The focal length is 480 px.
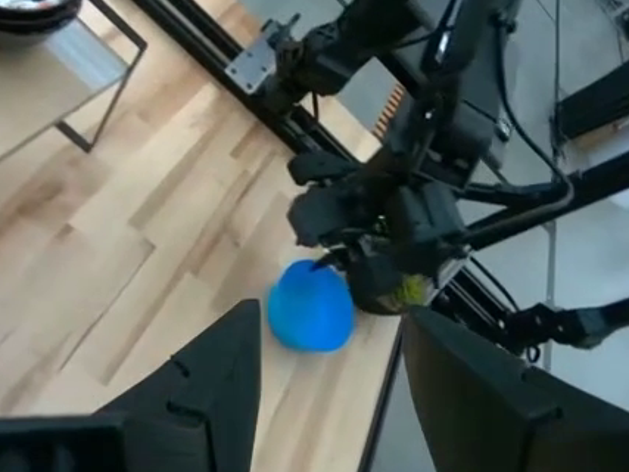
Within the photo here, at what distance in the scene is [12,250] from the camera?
44.2cm

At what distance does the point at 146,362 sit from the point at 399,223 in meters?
0.291

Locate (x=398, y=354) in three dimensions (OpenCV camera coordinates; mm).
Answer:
(126, 179, 722)

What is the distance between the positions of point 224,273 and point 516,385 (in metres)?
0.533

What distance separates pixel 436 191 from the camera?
44.8 cm

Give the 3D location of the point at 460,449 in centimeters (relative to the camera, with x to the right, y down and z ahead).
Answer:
(2.4, 3.5, 7.9)

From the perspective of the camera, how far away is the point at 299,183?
56.4 cm

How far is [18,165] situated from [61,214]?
2.53 inches

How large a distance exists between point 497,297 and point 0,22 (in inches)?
33.29

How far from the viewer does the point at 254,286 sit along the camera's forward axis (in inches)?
23.75

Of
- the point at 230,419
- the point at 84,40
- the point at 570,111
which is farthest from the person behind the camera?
the point at 570,111

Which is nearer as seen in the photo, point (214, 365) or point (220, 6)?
point (214, 365)

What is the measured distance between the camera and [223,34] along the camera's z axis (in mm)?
723

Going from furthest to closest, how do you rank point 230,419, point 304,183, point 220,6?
point 220,6 > point 304,183 > point 230,419

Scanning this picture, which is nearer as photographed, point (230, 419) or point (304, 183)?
point (230, 419)

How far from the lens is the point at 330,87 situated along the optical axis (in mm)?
651

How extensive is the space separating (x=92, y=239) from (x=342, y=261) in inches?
10.71

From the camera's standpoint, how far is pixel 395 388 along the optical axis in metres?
0.693

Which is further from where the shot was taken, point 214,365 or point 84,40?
point 84,40

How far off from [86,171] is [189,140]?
0.148 metres

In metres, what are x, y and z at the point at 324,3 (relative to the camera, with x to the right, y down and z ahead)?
(0.055, -1.298, 2.677)

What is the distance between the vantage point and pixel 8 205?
1.490 ft

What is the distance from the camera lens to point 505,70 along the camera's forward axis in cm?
45.7
